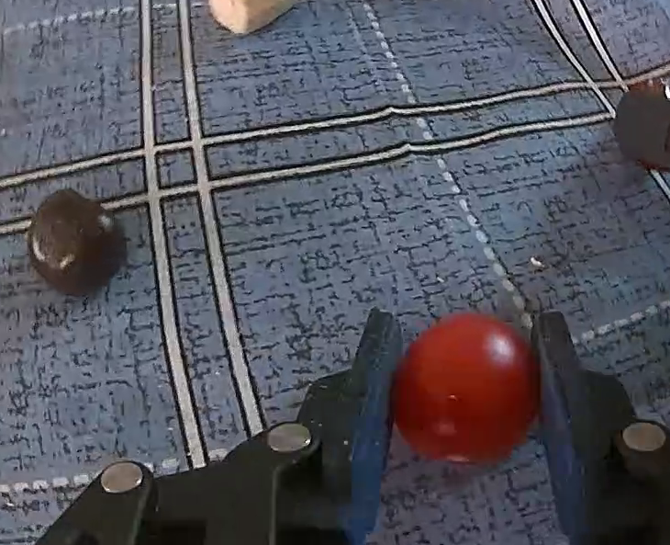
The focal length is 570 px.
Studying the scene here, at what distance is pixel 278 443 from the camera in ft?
0.28

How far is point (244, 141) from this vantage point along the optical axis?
0.16 meters

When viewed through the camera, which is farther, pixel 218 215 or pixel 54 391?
pixel 218 215

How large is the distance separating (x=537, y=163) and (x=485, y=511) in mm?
103

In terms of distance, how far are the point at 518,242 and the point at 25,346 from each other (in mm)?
134

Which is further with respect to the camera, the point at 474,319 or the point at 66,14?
the point at 66,14

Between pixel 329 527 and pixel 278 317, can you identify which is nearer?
pixel 329 527

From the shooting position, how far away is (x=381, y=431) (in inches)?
3.90

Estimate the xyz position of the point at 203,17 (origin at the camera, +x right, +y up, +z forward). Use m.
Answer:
(-0.052, 0.090, 0.189)

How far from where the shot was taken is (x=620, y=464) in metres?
0.07

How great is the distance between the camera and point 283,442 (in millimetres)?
86

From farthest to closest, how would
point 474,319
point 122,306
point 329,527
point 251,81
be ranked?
1. point 251,81
2. point 122,306
3. point 474,319
4. point 329,527

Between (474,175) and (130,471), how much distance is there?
12.3cm

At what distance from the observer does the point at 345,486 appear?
80 mm

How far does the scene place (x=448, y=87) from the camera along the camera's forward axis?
17.9 cm

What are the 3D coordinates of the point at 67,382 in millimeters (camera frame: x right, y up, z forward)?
(-66, -28, 125)

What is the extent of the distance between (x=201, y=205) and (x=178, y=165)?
15mm

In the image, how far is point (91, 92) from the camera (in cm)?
16.8

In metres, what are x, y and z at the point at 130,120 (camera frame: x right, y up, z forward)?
(-0.065, 0.044, 0.164)

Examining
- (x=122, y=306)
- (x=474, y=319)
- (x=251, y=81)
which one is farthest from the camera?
(x=251, y=81)

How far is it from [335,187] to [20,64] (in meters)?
0.13

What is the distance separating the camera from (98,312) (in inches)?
5.28

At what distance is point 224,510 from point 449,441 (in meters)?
0.05
